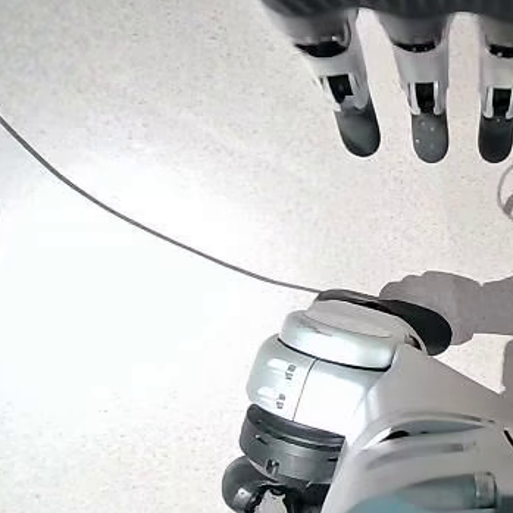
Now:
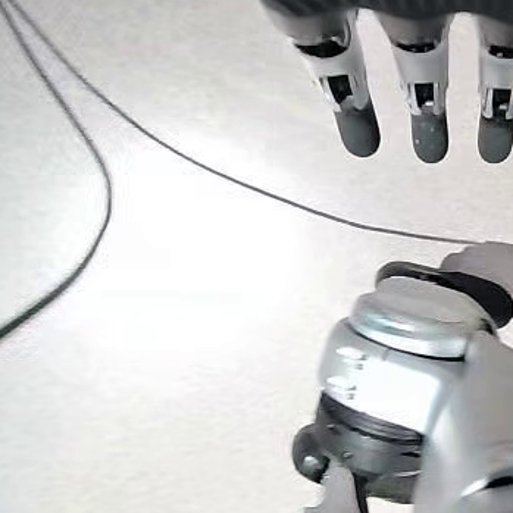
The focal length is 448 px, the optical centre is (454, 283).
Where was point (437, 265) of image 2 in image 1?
[375, 293]
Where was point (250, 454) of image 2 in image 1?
[175, 492]
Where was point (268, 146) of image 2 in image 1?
[205, 175]
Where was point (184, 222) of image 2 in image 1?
[112, 250]
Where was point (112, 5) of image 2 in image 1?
[48, 35]
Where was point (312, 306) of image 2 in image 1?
[246, 334]
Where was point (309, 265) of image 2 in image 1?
[244, 293]
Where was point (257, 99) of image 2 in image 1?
[196, 130]
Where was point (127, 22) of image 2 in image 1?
[62, 53]
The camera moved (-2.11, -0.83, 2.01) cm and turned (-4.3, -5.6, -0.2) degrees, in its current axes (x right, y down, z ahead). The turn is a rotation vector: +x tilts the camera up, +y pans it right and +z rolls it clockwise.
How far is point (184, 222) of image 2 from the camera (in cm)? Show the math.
Match in image 1: (112, 250)
Lens distortion: too large to triangulate
Depth by eye ~ 47.4 cm
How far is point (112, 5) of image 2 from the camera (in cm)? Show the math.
Match in image 1: (48, 35)
Lens distortion: too large to triangulate
Depth by eye ~ 44.3 cm
